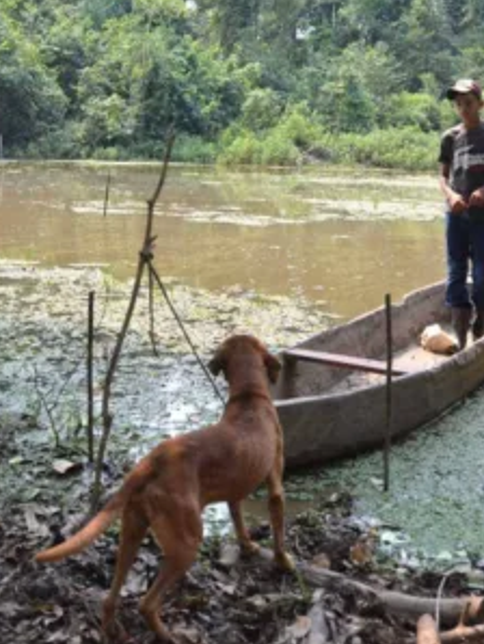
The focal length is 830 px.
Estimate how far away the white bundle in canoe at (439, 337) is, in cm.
566.8
